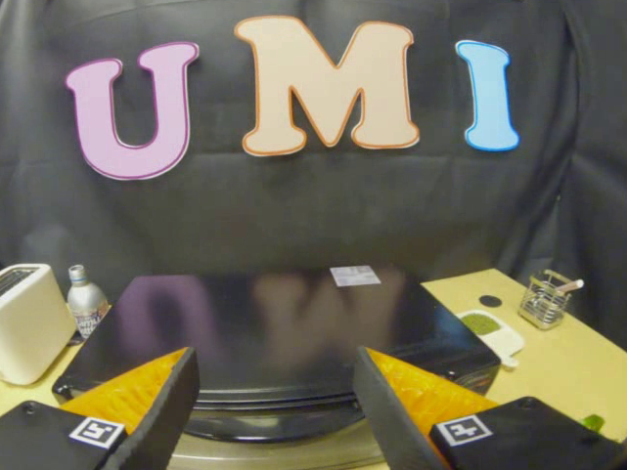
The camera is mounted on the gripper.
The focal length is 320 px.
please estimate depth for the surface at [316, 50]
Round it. about 0.51 m
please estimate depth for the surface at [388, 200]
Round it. about 0.64 m
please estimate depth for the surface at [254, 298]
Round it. about 0.31 m
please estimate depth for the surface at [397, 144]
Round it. about 0.61 m
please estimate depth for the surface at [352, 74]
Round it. about 0.54 m
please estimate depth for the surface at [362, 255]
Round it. about 0.67 m
